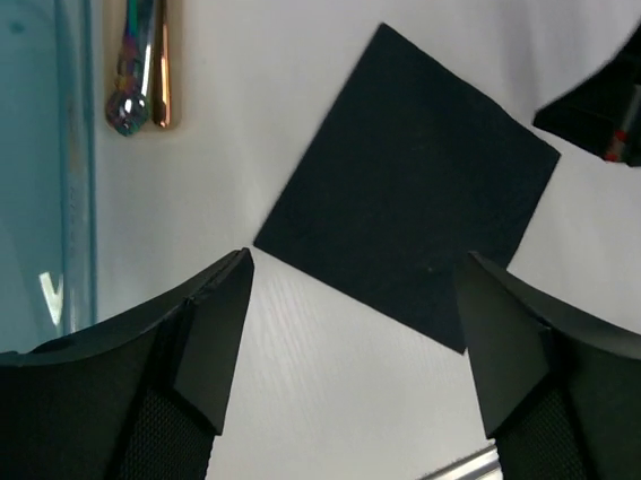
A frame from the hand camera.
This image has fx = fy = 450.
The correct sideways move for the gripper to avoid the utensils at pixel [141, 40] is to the right.
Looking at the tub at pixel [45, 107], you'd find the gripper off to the right in this shot.
